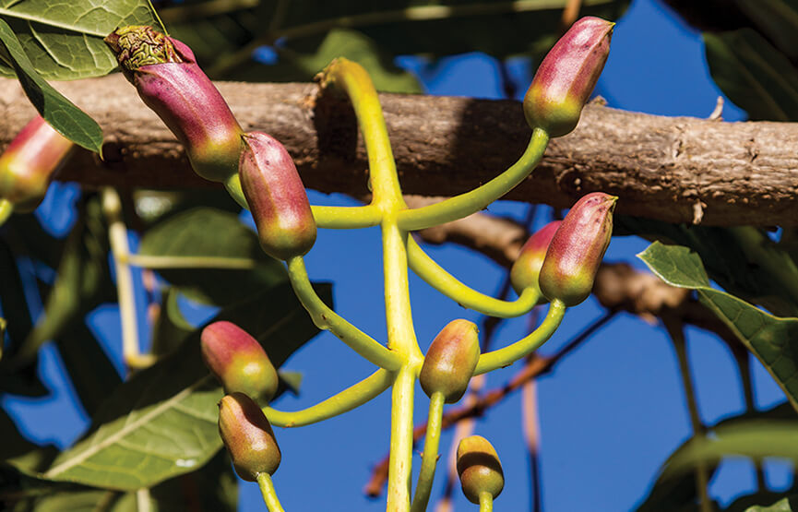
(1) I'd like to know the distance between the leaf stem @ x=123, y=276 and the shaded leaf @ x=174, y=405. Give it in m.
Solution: 0.108 metres.
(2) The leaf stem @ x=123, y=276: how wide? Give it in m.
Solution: 0.005 metres.
